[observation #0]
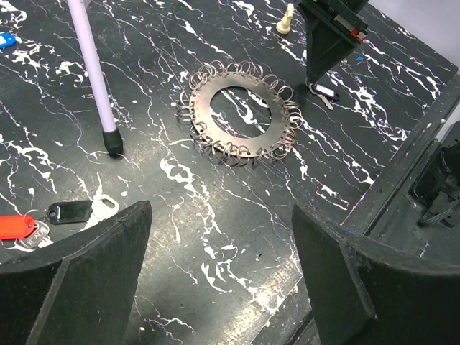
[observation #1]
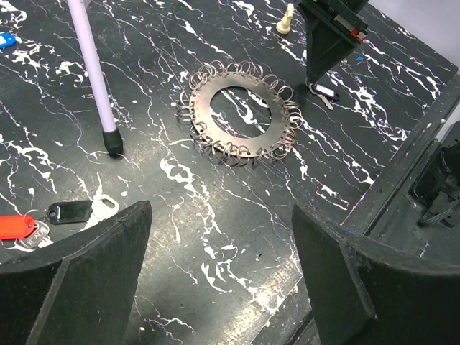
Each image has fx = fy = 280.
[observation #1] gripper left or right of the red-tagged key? Right
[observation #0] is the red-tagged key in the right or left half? Left
